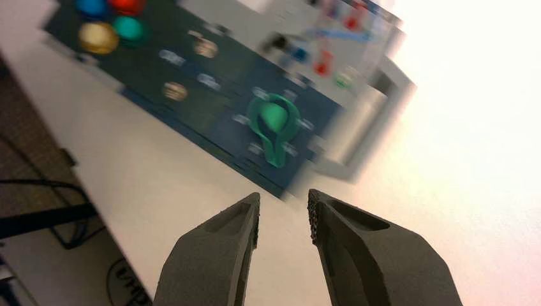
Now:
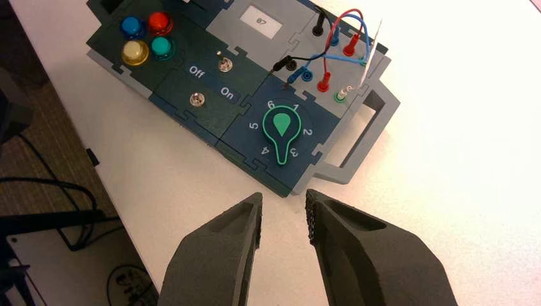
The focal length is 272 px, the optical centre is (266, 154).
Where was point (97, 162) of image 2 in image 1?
[74, 163]
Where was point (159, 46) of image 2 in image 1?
[127, 28]
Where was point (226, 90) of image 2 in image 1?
[207, 78]
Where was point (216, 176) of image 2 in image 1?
[206, 173]
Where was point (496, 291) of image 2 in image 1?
[517, 286]
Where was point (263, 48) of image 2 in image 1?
[248, 23]
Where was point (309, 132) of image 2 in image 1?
[308, 125]
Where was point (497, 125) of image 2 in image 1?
[525, 102]
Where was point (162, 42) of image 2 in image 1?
[130, 23]
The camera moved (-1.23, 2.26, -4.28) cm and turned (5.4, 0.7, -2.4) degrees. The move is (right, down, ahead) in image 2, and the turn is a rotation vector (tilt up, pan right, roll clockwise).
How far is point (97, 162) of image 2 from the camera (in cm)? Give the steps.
Match in image 1: (74, 163)
Lens distortion: small
Corrected for the turn = (74, 163) rotated by (-5.4, -0.7, 2.4) degrees = (67, 181)
Parallax in x = 67 - 97 = -30 px
Pixels from centre = 67 - 266 = -199 px
Depth = (focal length * move right - pixels from centre * move ahead) / parallax = (272 * (-1.23) - (-199) * (-4.28)) / (-30) = (-334.56 - 851.72) / (-30) = -1186.28 / (-30) = 39.5 cm
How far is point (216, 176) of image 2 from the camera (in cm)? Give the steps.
Match in image 1: (206, 173)
Lens distortion: small
Corrected for the turn = (206, 173) rotated by (-5.4, -0.7, 2.4) degrees = (201, 196)
Parallax in y = 196 - 176 = 20 px
Pixels from centre = 196 - 154 = 42 px
Depth = (focal length * move down - pixels from centre * move ahead) / parallax = (272 * 2.26 - 42 * (-4.28)) / 20 = (614.72 - (-179.76)) / 20 = 794.48 / 20 = 39.7 cm
